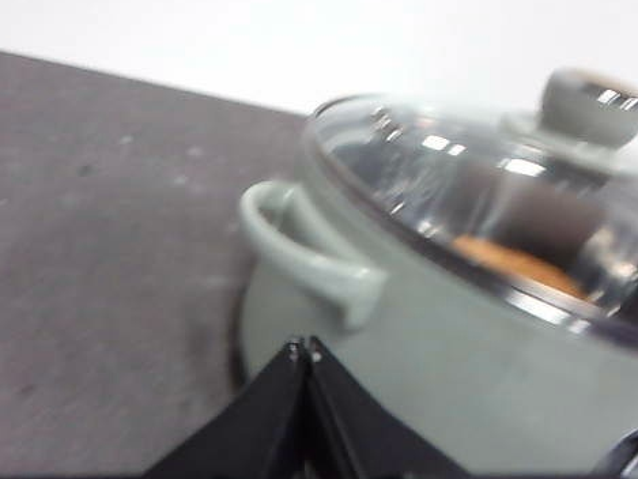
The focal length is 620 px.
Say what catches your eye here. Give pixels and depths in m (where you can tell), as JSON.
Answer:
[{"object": "steamer", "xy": [444, 354], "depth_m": 0.227}, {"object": "orange-brown potato", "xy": [517, 267]}, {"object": "lid", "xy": [498, 197]}]

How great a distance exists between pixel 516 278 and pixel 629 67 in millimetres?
796

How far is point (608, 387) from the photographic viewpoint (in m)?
0.216

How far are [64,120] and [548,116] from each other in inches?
17.81

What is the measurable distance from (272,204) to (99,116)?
1.314ft

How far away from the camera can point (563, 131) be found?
0.951ft

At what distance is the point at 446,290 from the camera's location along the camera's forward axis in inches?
8.68

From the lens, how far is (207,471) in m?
0.079

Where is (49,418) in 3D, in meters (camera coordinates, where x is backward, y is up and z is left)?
(-0.284, -0.082, 0.124)

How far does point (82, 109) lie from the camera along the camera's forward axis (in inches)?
24.09

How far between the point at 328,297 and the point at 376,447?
0.164 meters

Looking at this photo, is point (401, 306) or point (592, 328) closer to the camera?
point (592, 328)

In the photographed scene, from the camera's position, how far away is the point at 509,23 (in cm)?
81.2

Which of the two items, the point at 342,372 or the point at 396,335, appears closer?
the point at 342,372

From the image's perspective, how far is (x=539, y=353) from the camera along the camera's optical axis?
0.706ft

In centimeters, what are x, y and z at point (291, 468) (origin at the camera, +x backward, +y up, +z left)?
(-10.7, -4.0, 0.5)

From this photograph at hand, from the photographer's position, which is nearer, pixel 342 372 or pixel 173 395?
pixel 342 372

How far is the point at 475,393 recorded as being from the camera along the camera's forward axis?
0.741 feet
